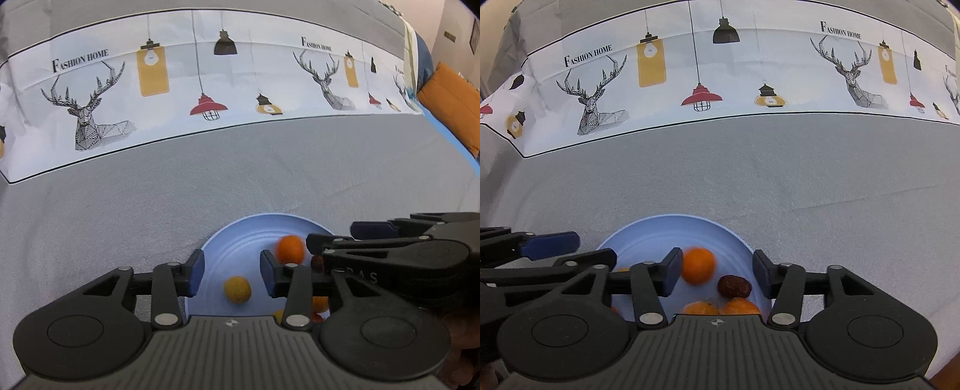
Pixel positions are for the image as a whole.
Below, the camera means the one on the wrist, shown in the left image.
Any idea how wide the small yellow fruit located at 237,289 is? Reply in plain English.
=> The small yellow fruit located at 237,289 measures 0.028 m across.
the small yellow fruit located at 237,289 or the light blue plate located at 240,237 nearer to camera
Reply in plain English.
=> Of the light blue plate located at 240,237 and the small yellow fruit located at 237,289, the one nearer the lens is the small yellow fruit.
Distance from the blurred orange located at 289,248 to the small yellow fruit located at 237,289? Reply in plain English.
=> The straight-line distance between the small yellow fruit located at 237,289 and the blurred orange located at 289,248 is 0.071 m.
